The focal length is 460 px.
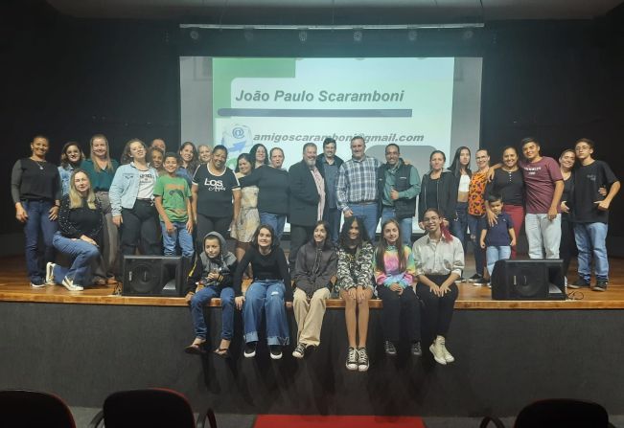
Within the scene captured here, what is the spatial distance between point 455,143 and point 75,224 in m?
4.60

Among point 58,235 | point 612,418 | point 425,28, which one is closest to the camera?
point 612,418

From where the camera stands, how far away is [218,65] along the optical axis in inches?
243

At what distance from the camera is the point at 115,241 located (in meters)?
4.44

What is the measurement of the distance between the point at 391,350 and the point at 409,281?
500 millimetres

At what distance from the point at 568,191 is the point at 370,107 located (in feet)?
8.83

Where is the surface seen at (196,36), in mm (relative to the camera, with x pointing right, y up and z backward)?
(-1447, 2231, -5812)

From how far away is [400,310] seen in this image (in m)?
3.19

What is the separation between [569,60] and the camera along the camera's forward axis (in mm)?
6422

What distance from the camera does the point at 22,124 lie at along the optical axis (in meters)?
6.10

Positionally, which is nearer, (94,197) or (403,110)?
(94,197)

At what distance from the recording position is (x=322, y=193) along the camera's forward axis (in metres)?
4.64

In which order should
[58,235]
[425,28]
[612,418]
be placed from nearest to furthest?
[612,418] < [58,235] < [425,28]

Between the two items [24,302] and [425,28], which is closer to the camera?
[24,302]

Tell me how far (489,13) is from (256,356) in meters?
5.55

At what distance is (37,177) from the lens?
4094mm

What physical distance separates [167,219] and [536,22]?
224 inches

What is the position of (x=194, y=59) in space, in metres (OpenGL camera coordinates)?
(-1.58, 2.07, -6.20)

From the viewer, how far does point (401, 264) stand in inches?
133

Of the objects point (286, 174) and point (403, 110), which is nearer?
point (286, 174)

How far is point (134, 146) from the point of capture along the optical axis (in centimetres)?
414

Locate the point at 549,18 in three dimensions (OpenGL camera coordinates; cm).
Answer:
(330, 272, -642)

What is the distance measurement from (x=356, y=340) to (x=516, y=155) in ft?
7.37
